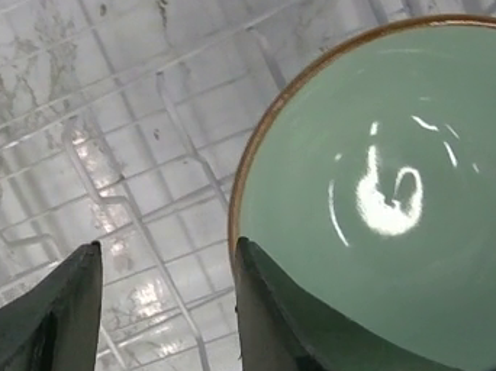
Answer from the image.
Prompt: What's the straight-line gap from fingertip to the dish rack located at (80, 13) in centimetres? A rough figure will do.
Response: 22 centimetres

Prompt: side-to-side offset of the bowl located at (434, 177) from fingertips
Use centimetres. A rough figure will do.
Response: Right: 9 centimetres

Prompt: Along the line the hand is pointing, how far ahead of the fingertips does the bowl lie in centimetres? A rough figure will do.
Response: 4 centimetres

